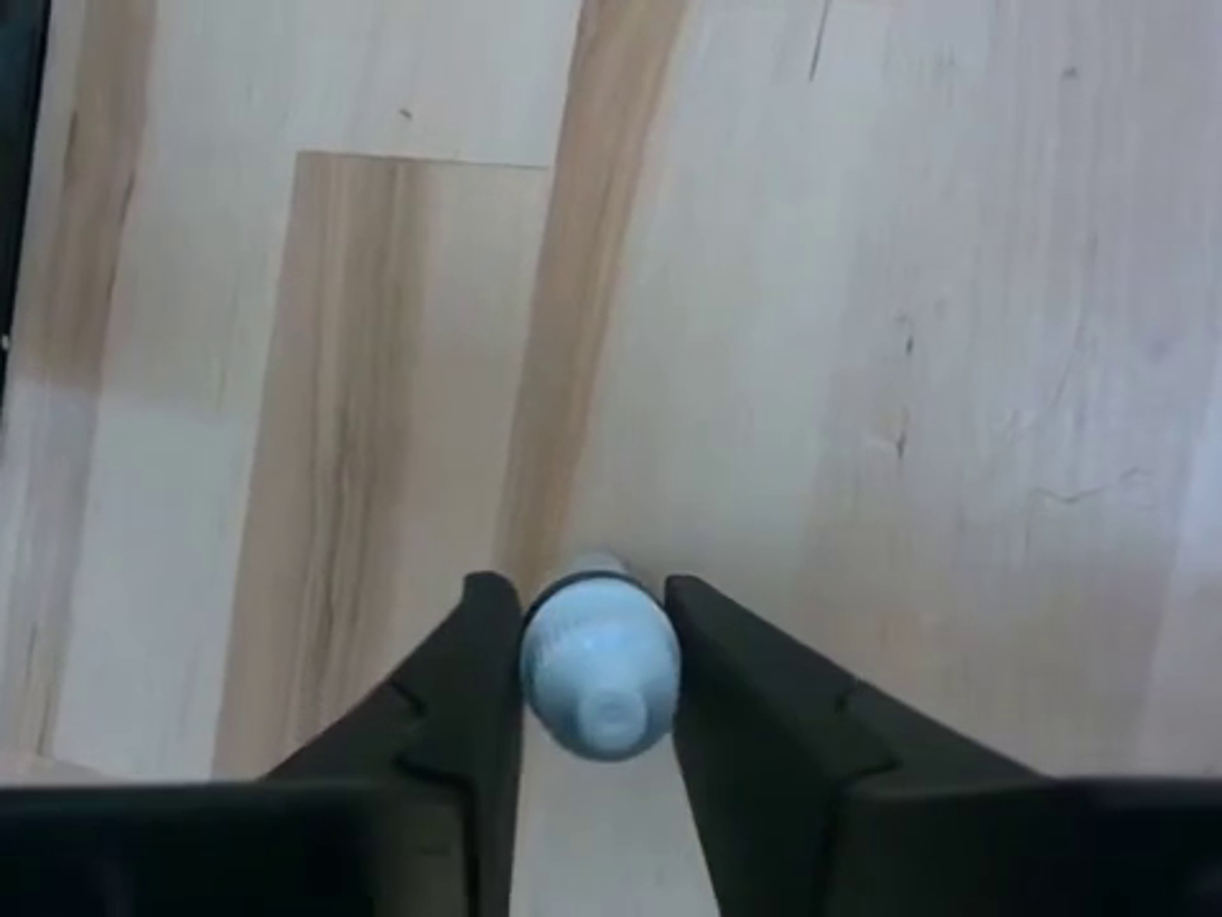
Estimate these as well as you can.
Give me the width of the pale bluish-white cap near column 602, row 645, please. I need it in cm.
Measured across, the pale bluish-white cap near column 602, row 645 comes to 1.9 centimetres.
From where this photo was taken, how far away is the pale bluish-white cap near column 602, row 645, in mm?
The pale bluish-white cap near column 602, row 645 has a depth from the camera of 85 millimetres.
